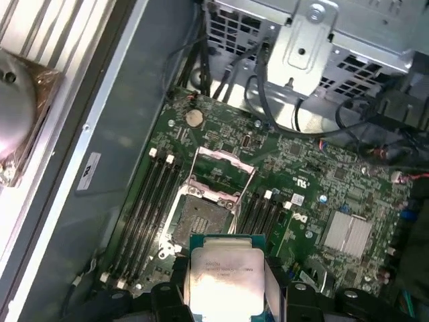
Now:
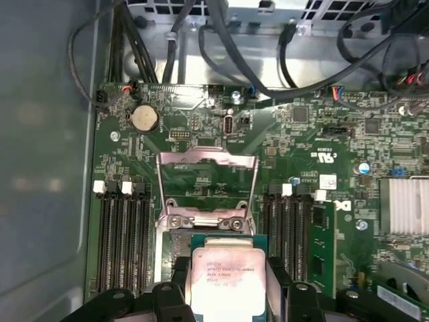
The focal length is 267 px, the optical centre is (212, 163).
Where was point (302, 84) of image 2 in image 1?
[305, 130]
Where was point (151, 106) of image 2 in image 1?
[201, 111]
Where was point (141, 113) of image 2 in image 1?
[193, 114]
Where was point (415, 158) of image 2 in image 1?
[360, 204]
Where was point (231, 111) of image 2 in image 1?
[251, 132]
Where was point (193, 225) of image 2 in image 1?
[202, 196]
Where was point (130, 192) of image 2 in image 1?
[170, 162]
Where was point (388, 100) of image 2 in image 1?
[357, 160]
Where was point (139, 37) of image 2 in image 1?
[207, 61]
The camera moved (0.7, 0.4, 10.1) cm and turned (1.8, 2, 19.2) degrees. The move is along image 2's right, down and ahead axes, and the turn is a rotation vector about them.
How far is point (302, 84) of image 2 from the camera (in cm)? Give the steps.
Match in image 1: (305, 130)
Lens distortion: small
Corrected for the turn = (305, 130) rotated by (-1.8, -2, -19.2) degrees = (280, 112)
Disparity in y = 112 - 84 = 28 px
Pixels from centre = 112 - 163 = -51 px
Depth = (focal length * move down - pixels from centre * move ahead) / disparity = (267 * 0.4 - (-51) * 10.1) / 28 = (106.8 - (-515.1)) / 28 = 621.9 / 28 = 22.2 cm
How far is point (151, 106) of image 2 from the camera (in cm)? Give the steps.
Match in image 1: (201, 111)
Lens distortion: small
Corrected for the turn = (201, 111) rotated by (-1.8, -2, -19.2) degrees = (177, 127)
Disparity in x = 177 - 151 = 26 px
Pixels from centre = 177 - 212 = -35 px
Depth = (focal length * move right - pixels from centre * move ahead) / disparity = (267 * 0.7 - (-35) * 10.1) / 26 = (186.9 - (-353.5)) / 26 = 540.4 / 26 = 20.8 cm
